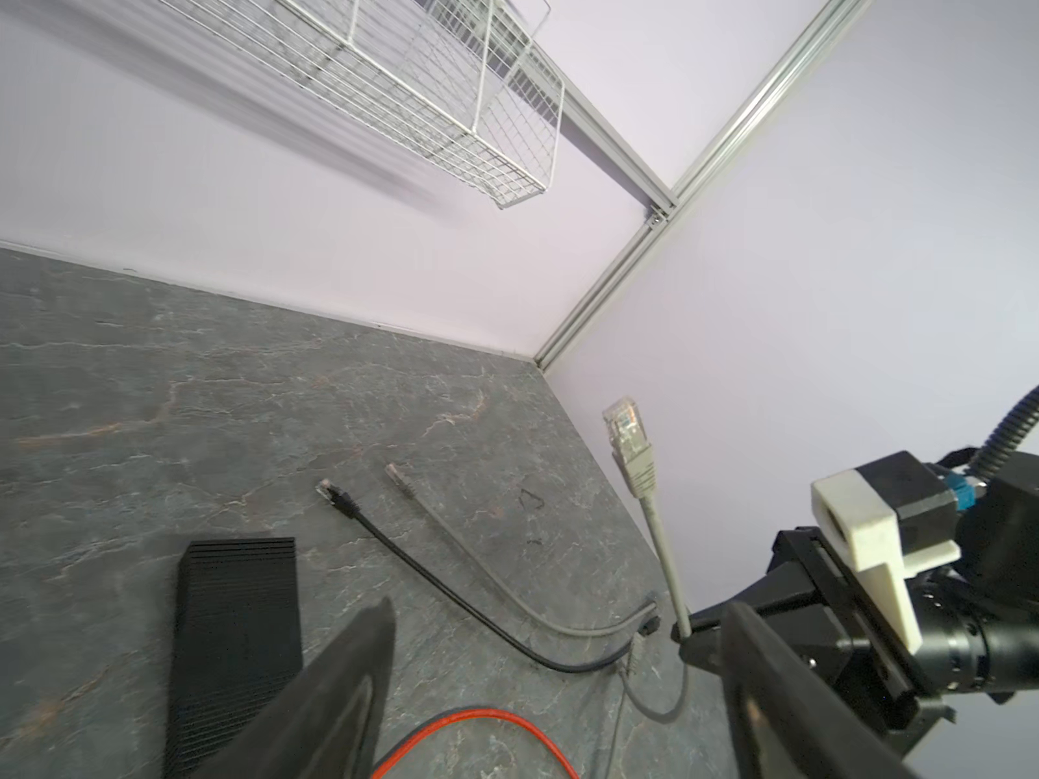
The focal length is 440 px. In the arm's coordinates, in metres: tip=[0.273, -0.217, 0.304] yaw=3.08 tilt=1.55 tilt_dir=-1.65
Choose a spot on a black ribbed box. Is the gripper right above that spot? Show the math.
Black ribbed box: at (237, 612)
Going straight down, the gripper lands: below the picture
Offset right in the picture ≈ -0.052 m
Offset up in the picture ≈ 0.131 m
Picture right, in the arm's axes = (cos(yaw), sin(yaw)) = (cos(3.08), sin(3.08)) = (-0.998, 0.062)
Picture up, in the arm's axes = (-sin(yaw), cos(yaw)) = (-0.062, -0.998)
Move = offset right · picture right + offset up · picture up = -0.052 · (-0.998, 0.062) + 0.131 · (-0.062, -0.998) = (0.044, -0.134) m
Target = tip + move = (0.273, -0.217) + (0.044, -0.134) = (0.317, -0.351) m
Distance to move = √(0.044² + (-0.134)²) = 0.141 m
Lined up (within 0.02 m)? 0.141 ≥ 0.02, so no
